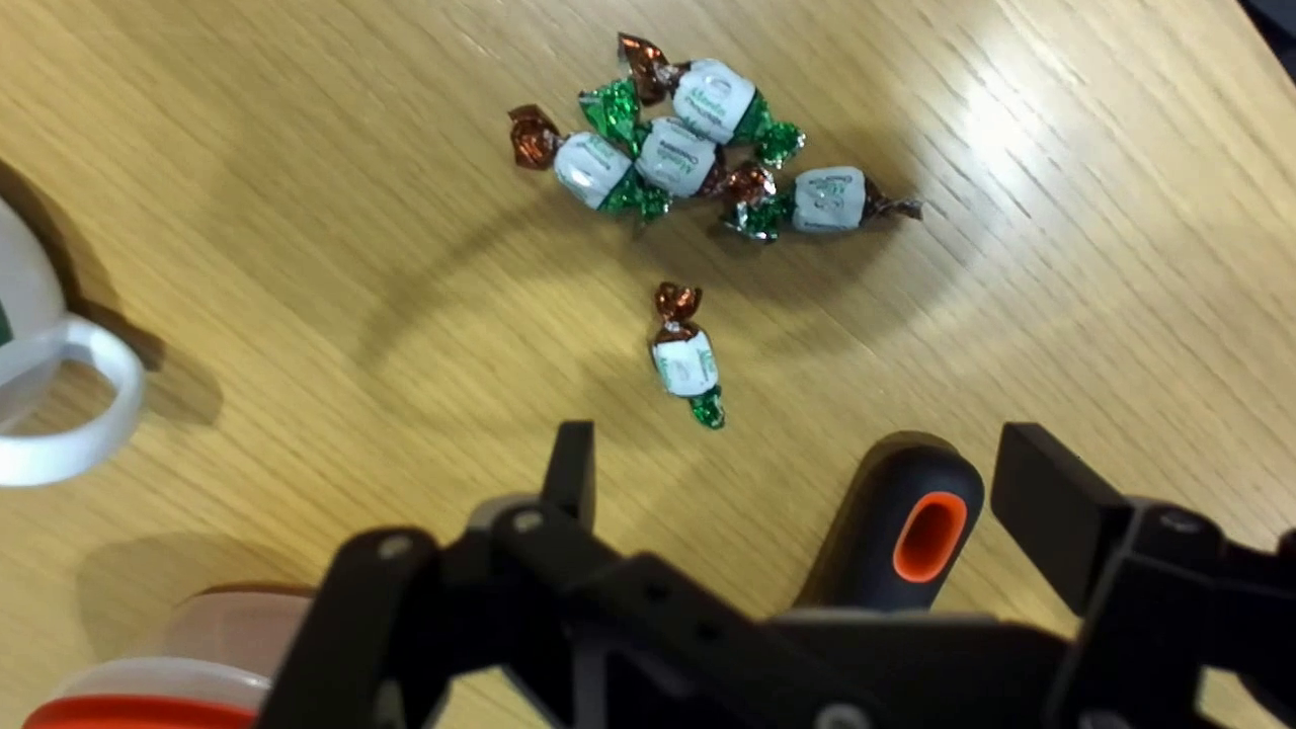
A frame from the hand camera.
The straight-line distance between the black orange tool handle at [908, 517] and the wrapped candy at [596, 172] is 6.5 inches.
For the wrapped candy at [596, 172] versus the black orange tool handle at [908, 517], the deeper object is the black orange tool handle.
